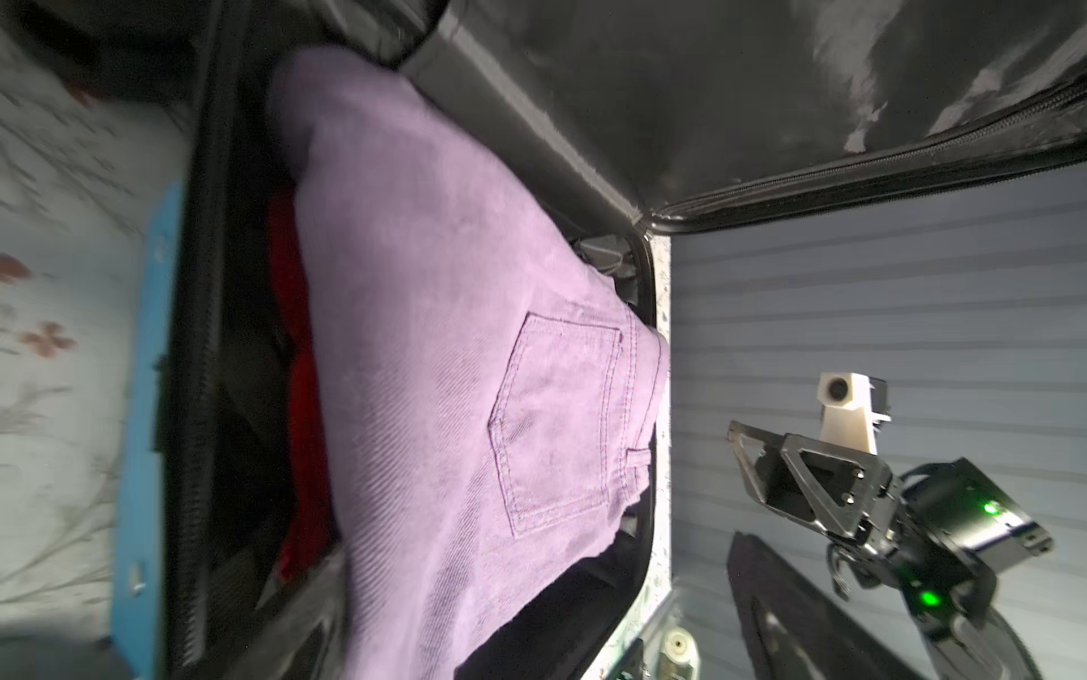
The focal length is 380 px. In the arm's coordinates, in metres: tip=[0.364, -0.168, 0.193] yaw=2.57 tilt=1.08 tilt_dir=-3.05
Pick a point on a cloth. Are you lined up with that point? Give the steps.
Cloth: at (492, 369)
Where the gripper would land if lowered straight down: (420, 525)
Offset right in the picture ≈ 0.039 m
Offset up in the picture ≈ 0.047 m
Picture right, in the arm's axes = (cos(yaw), sin(yaw)) = (cos(2.57), sin(2.57)) = (-0.841, 0.541)
Picture up, in the arm's axes = (-sin(yaw), cos(yaw)) = (-0.541, -0.841)
Move = offset right × picture right + offset up × picture up = 0.039 × (-0.841, 0.541) + 0.047 × (-0.541, -0.841) = (-0.058, -0.018) m
New position = tip + move = (0.364, -0.168) + (-0.058, -0.018) = (0.306, -0.186) m
Length of the move = √((-0.058)² + (-0.018)²) = 0.061 m
Lined up (within 0.02 m)? 0.061 ≥ 0.02, so no
